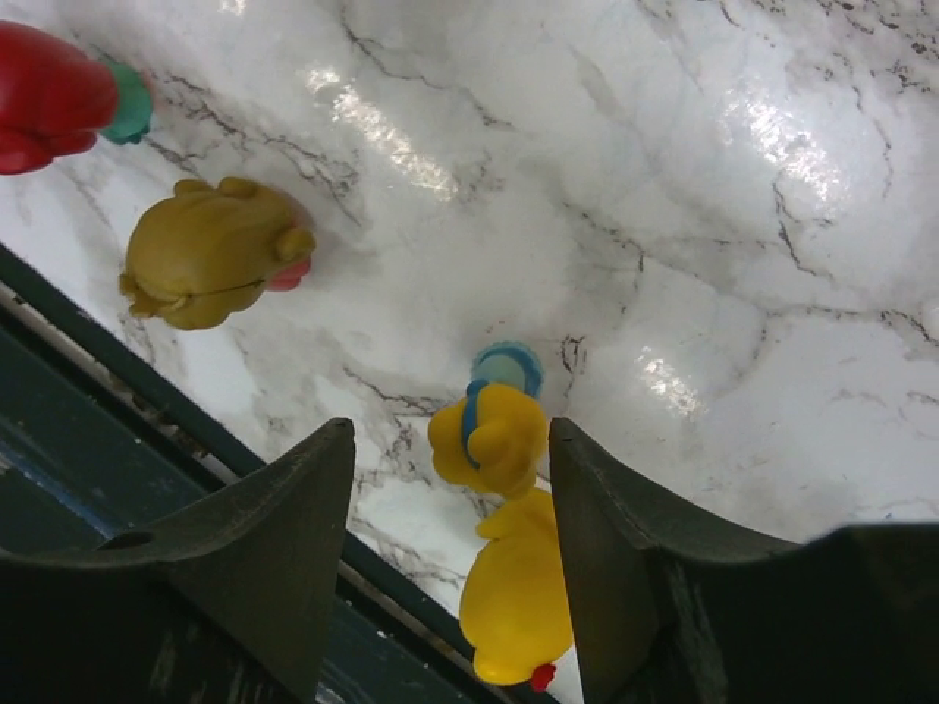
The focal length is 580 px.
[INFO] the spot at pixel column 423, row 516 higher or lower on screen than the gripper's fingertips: lower
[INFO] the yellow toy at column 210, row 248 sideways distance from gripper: 61 mm left
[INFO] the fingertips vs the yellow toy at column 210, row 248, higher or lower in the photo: lower
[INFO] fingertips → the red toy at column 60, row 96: 132 mm
